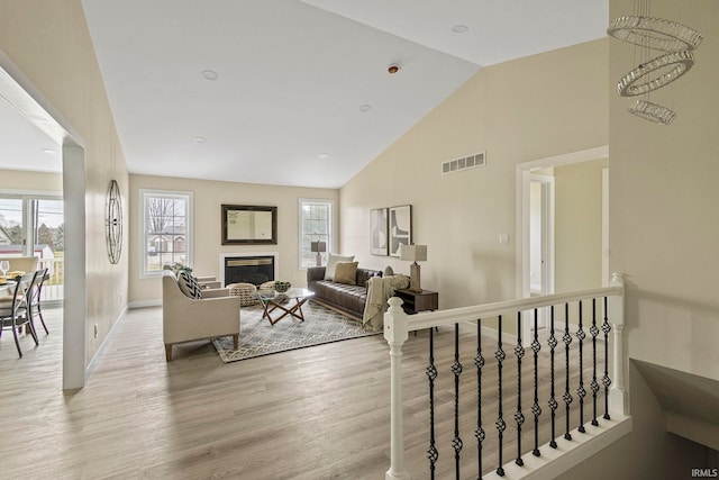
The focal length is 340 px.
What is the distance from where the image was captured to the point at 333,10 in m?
3.03

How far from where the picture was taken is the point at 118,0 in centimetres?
287

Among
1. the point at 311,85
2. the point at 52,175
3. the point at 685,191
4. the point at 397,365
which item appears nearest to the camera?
the point at 397,365

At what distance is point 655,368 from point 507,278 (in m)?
1.88

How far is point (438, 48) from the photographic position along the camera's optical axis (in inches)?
142

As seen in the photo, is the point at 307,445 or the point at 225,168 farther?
the point at 225,168

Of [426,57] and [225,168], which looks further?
[225,168]

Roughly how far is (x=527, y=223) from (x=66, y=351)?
4781mm

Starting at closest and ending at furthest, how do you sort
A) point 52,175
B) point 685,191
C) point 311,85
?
point 685,191 → point 311,85 → point 52,175

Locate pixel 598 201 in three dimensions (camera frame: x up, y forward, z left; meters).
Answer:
(0.50, 4.46, -3.11)

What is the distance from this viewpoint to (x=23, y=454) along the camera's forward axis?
2.11 metres

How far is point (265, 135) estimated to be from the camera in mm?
5414

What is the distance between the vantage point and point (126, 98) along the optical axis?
13.7ft

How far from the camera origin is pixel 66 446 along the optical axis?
2.19 metres

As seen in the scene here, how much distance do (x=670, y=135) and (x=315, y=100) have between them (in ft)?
12.3

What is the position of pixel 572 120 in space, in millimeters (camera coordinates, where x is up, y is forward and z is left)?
(1231, 3543, -2201)

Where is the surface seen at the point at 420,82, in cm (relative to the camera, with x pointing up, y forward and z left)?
(206, 449, -80)

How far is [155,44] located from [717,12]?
14.4 feet

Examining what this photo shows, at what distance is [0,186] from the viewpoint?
232 inches

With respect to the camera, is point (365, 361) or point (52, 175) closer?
point (365, 361)

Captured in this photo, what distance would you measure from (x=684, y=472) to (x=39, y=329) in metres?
7.59

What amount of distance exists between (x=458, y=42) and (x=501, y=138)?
137 centimetres

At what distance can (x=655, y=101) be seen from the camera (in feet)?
7.44
